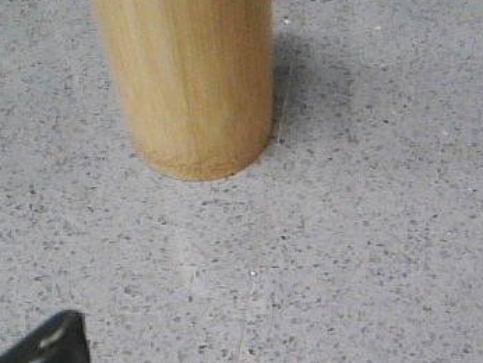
Should the gripper move down or up in the image if it needs to back off from the bamboo cylinder?
Options: up | down
down
Looking at this photo, which direction (right or left) should the gripper shift to avoid the bamboo cylinder?
Options: left | right
right
